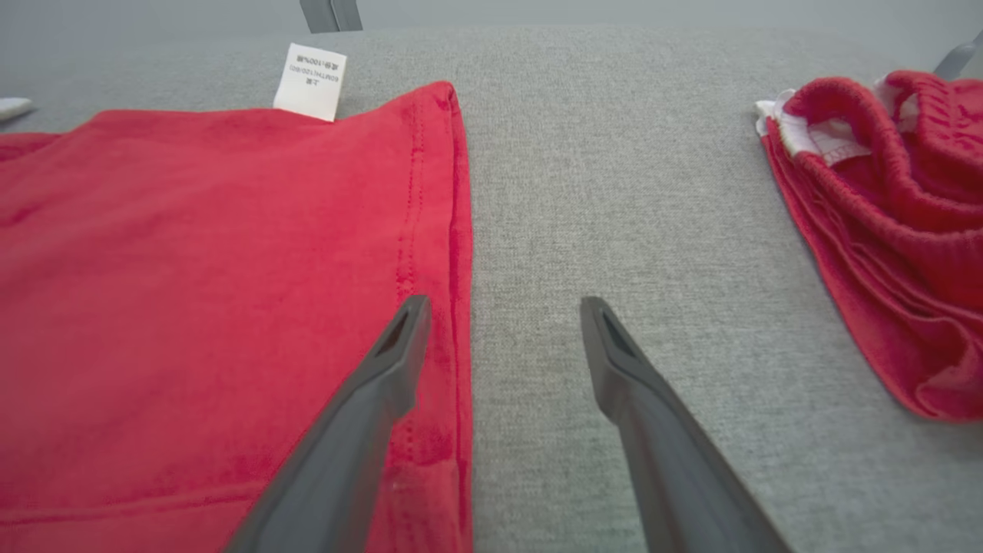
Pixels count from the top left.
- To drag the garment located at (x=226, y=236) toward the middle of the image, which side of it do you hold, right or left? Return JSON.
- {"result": "right"}
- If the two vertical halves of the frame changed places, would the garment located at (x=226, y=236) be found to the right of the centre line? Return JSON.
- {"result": "yes"}
